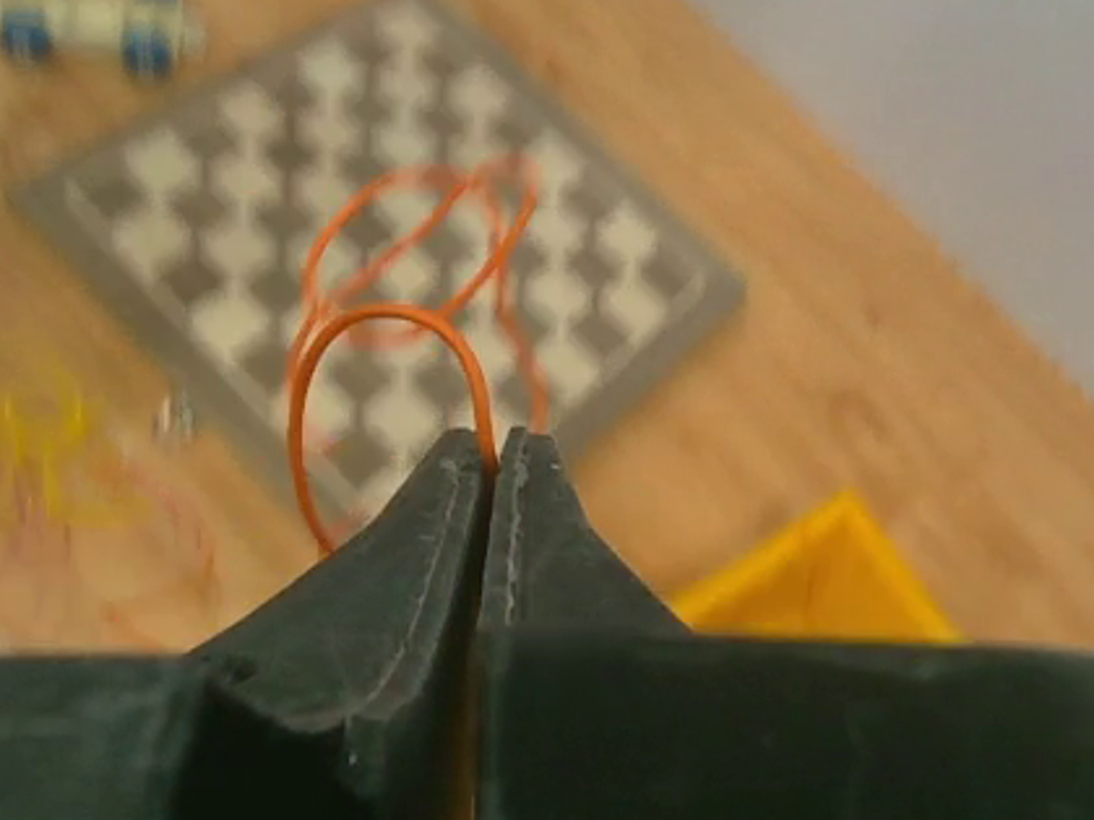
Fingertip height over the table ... 38.8 centimeters
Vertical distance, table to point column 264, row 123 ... 2.6 centimeters
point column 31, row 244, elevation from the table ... 0.0 centimeters
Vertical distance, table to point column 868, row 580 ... 6.3 centimeters
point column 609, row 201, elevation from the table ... 2.3 centimeters
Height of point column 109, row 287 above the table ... 2.4 centimeters
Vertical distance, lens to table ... 52.4 centimeters
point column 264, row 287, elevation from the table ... 2.4 centimeters
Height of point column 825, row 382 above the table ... 0.0 centimeters
